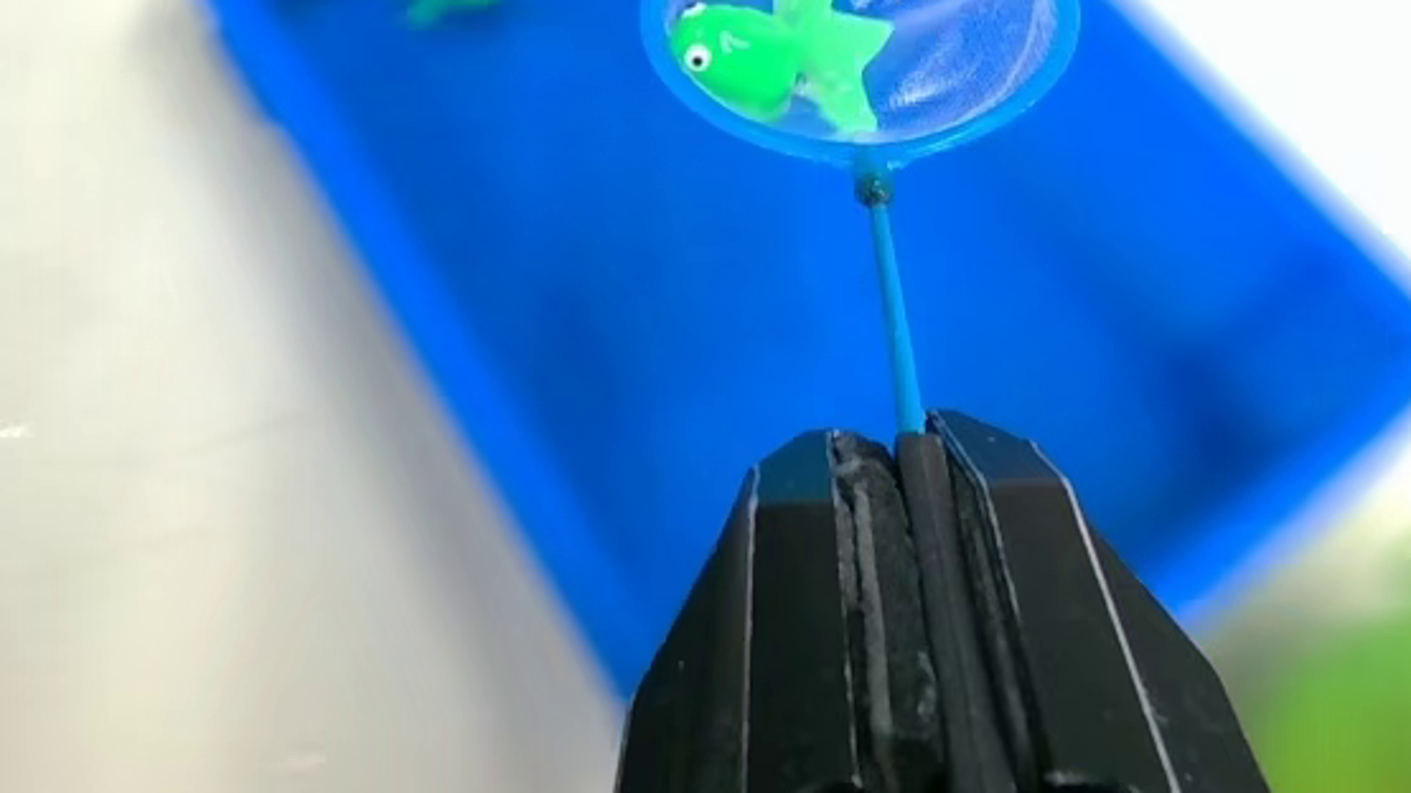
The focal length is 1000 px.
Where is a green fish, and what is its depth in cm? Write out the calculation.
Position in the image: (753, 57)
Opposite edges: (678, 22), (876, 53)
Size in pixels = sqrt((876 - 678)^2 + (53 - 22)^2) = 200 px
Physical size: about 3.6 cm
Distance from the camera = focal length * physical size / size in pixels = 1000 * 3.6 / 200 = 18.0 cm
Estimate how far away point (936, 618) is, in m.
0.065
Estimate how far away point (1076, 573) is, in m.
0.066
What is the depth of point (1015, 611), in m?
0.063
